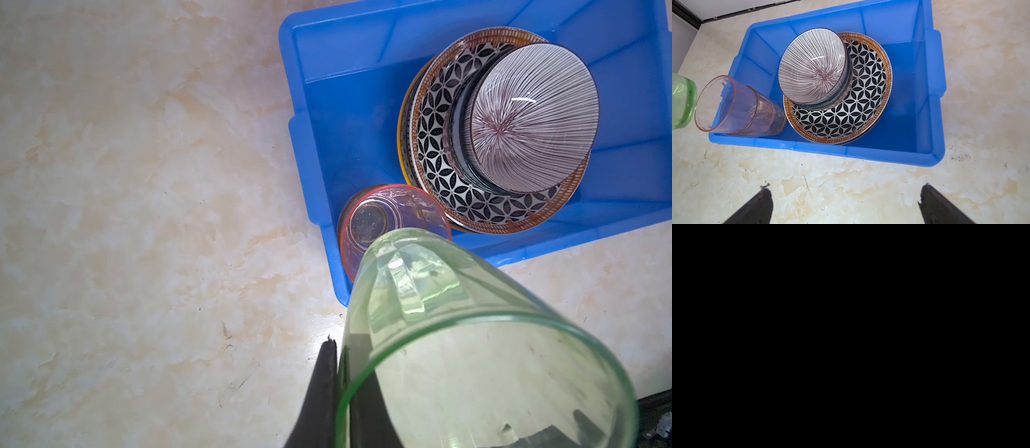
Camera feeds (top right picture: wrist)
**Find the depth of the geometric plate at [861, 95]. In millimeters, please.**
279 mm

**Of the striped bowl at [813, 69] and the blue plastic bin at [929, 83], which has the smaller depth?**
the blue plastic bin

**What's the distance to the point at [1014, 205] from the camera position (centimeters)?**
21.3 cm

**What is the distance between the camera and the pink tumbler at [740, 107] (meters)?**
0.225 m

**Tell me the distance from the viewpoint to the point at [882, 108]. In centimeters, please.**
22.8 cm

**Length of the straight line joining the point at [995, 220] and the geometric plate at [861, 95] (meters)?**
0.245 m

